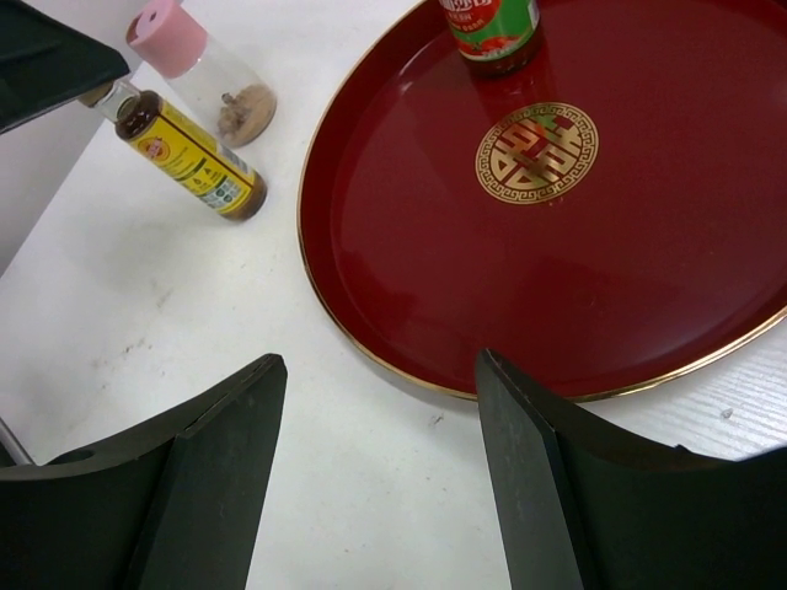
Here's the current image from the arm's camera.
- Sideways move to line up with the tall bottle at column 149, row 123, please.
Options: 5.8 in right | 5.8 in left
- 5.8 in left
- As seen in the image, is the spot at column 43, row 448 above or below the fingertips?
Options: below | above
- below
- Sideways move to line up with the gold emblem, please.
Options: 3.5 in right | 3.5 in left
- 3.5 in right
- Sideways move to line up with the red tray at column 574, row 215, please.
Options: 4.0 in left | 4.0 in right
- 4.0 in right
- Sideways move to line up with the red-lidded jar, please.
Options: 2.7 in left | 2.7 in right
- 2.7 in right
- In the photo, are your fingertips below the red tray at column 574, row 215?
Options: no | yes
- yes
